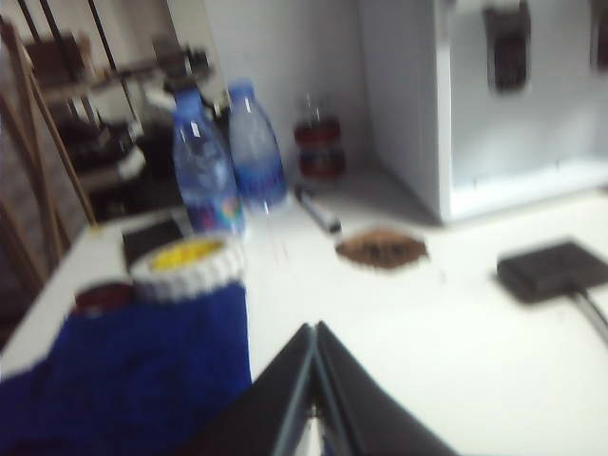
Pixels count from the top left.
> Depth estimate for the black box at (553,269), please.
35.0 cm.
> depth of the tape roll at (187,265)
41.5 cm.
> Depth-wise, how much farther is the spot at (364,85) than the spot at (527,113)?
18.1 cm.
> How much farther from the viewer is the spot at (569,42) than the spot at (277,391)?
35.1 cm.
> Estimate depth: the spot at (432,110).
43.7 cm.
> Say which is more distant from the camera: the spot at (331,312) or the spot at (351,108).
The spot at (351,108).
